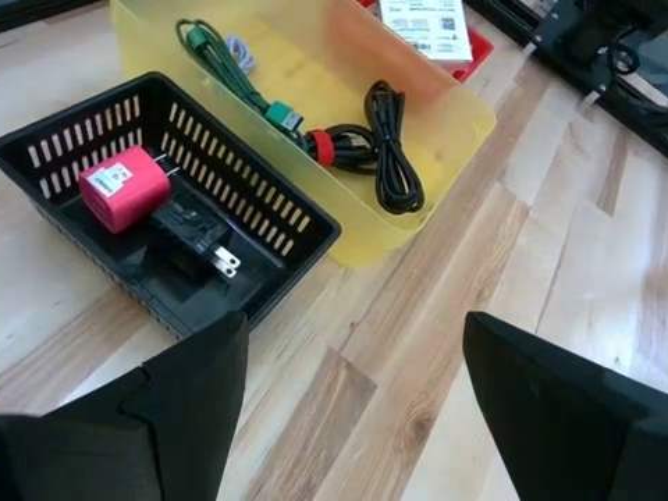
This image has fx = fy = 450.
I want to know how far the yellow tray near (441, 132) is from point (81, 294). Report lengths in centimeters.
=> 31.8cm
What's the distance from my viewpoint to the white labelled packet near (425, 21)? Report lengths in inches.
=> 17.3in
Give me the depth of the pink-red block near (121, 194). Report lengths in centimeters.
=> 24.8cm
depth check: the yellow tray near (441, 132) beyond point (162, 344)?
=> Yep
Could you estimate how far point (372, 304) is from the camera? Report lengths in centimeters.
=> 31.9cm
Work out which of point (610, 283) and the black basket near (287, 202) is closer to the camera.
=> The black basket near (287, 202)
